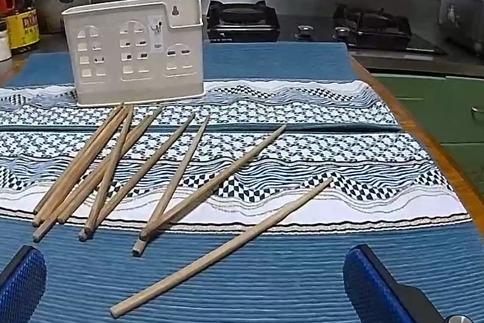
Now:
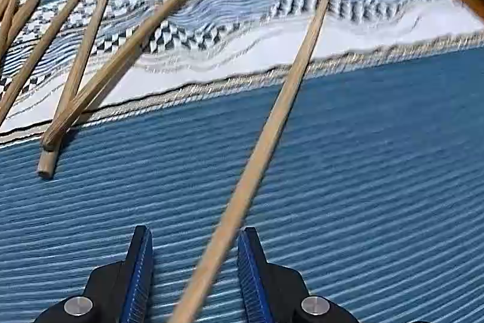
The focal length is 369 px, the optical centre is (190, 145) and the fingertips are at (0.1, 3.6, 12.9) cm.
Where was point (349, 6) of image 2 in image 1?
[359, 187]
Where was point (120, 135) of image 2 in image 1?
[187, 243]
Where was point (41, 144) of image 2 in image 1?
[138, 235]
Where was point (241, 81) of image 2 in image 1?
[268, 228]
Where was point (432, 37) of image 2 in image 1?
[413, 216]
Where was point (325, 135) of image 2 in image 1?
[308, 271]
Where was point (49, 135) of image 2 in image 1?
[144, 231]
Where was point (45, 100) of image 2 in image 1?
[143, 207]
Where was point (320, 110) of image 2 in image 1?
[312, 255]
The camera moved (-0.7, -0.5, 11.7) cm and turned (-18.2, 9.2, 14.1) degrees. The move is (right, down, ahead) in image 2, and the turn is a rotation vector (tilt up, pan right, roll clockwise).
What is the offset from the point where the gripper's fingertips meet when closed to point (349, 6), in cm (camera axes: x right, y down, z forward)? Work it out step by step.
Match in image 1: (359, 187)
Lens distortion: large, but it mostly cancels out here
Without the rotation = (359, 187) rotated by (18.2, -9.2, -14.1) degrees = (286, 36)
Shift in x = 286 - 349 = -63 px
Pixels from centre = 286 - 190 = 96 px
Depth = (focal length · move right - pixels from centre · move ahead) / shift = (369 · (-0.7) - 96 · 11.7) / (-63) = (-258.3 - 1123.2) / (-63) = -1381.5 / (-63) = 21.9 cm
Right of the camera ≈ 10.7 cm
Down from the camera ≈ -9.3 cm
From the fingertips = (right, down, depth) - fingertips = (10.7, -9.3, 21.9) - (0.1, 3.6, 12.9) = (10.6, -12.9, 9.0) cm
Between the fingers? no
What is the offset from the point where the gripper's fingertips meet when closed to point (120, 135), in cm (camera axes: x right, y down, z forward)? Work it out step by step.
Match in image 1: (187, 243)
Lens distortion: too large to triangulate
Depth by eye ≈ 18.0 cm
Right of the camera = (x - centre x) · depth / focal length = (120 - 190) · 18.0 / 369 = -3.4 cm
Down from the camera = (y - centre y) · depth / focal length = (135 - 145) · 18.0 / 369 = -0.5 cm
From the fingertips = (right, down, depth) - fingertips = (-3.4, -0.5, 18.0) - (0.1, 3.6, 12.9) = (-3.5, -4.1, 5.1) cm
Between the fingers? no
